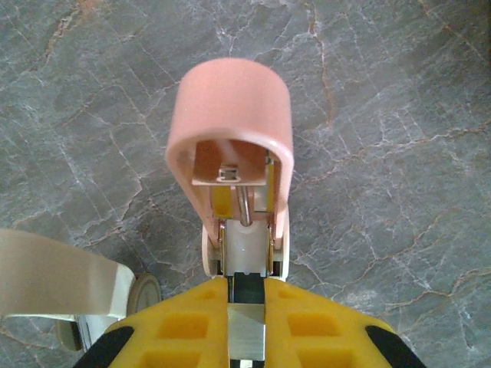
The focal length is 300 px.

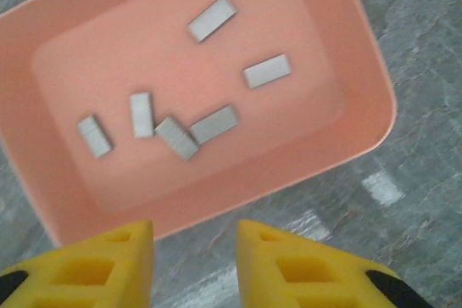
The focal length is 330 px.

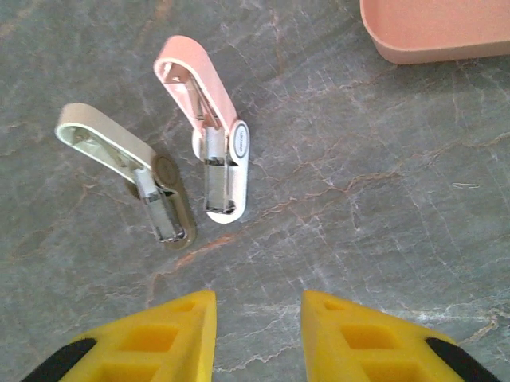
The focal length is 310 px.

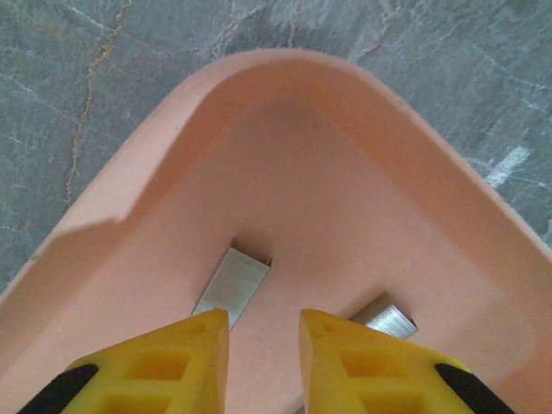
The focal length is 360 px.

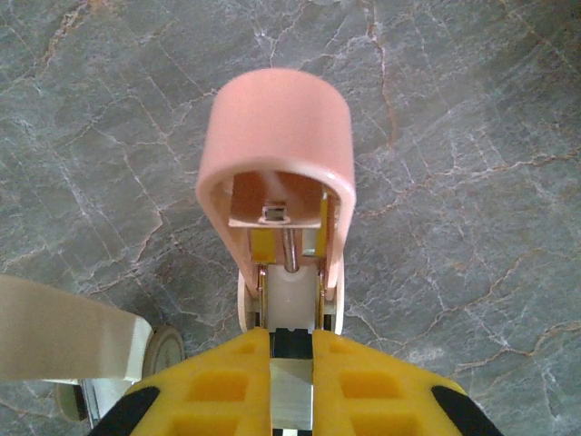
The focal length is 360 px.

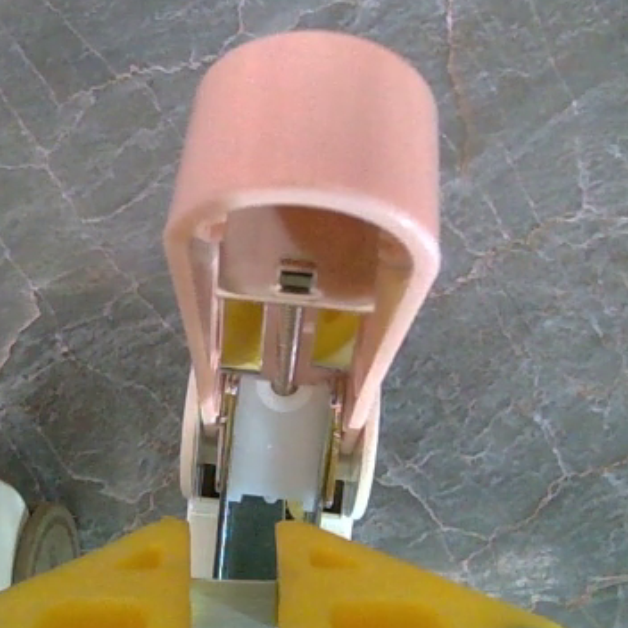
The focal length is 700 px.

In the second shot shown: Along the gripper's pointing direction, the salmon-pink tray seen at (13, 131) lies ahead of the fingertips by 8 centimeters.
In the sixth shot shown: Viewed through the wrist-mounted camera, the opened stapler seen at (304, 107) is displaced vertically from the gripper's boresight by 6 centimeters up.
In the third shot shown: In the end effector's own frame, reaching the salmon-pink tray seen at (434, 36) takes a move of 9 centimeters to the right, 7 centimeters up and 11 centimeters forward.
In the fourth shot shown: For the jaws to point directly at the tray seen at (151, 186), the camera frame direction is up.
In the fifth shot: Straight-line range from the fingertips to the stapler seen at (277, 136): 7 centimeters.
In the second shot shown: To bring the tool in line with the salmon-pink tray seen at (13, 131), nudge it left.
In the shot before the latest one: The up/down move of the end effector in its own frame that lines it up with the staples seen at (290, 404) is 1 centimeter down.
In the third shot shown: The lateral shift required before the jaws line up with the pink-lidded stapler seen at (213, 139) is 3 centimeters to the left.
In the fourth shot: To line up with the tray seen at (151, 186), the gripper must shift left.
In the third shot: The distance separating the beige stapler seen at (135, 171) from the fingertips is 15 centimeters.
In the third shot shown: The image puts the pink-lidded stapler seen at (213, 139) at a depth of 19 centimeters.
